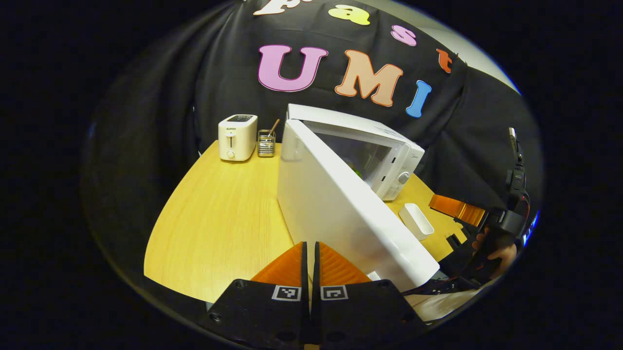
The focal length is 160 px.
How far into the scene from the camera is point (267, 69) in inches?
20.87

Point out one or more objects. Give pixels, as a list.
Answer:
- wire holder (266, 142)

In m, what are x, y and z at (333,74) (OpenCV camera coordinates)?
(0.102, -0.537, 0.555)

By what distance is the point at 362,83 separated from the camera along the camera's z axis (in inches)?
23.13

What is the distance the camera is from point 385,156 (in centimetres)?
43.2

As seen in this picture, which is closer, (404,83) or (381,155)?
(381,155)

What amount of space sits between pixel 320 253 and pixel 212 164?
53.3 centimetres

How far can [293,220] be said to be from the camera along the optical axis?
11.17 inches

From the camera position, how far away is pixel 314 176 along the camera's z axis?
18.6 centimetres

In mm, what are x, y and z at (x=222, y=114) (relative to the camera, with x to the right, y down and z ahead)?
(-432, -349, 612)

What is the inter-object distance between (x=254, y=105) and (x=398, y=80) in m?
0.773

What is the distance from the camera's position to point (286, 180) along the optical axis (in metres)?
0.308

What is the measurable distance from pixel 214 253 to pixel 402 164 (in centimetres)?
54.2

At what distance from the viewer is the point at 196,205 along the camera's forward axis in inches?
12.52

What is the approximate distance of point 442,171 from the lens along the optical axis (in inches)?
33.43

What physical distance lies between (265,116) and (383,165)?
1.946ft

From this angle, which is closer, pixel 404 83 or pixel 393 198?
pixel 393 198

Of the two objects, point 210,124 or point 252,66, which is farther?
point 210,124
